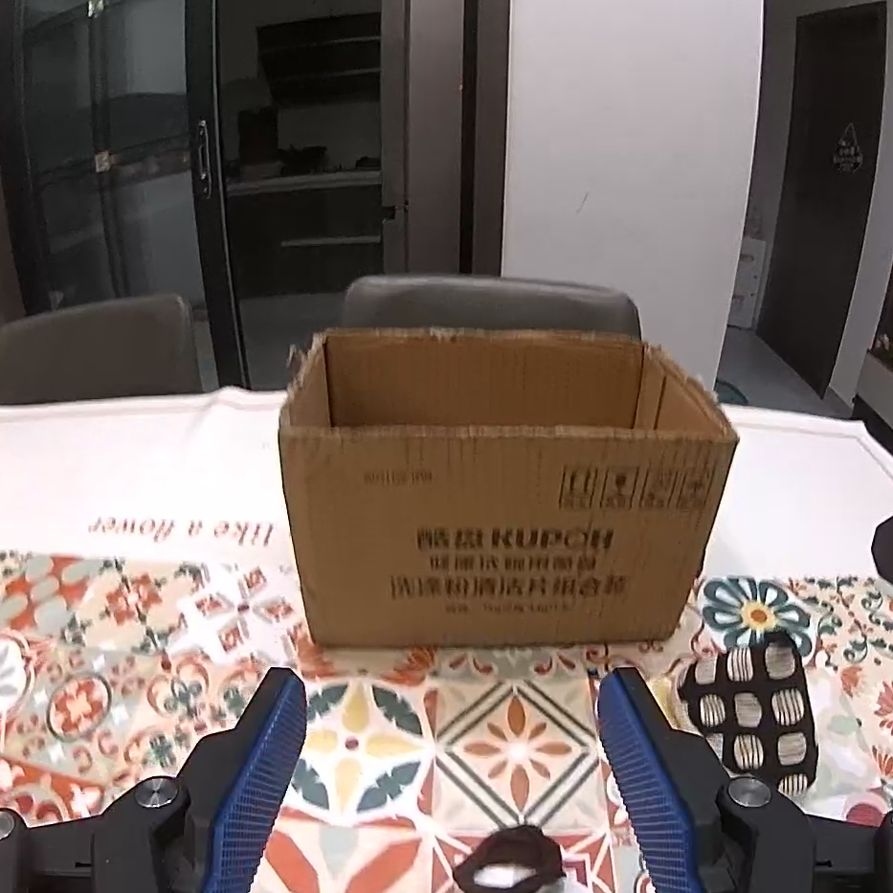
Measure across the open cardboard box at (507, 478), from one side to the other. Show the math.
Real span ≈ 21.2 cm
Edges: (507, 328), (507, 647)
Span in pixels = 647 - 328 = 319 px
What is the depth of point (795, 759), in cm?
25.3
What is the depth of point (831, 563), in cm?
43.0
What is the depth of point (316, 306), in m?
3.174
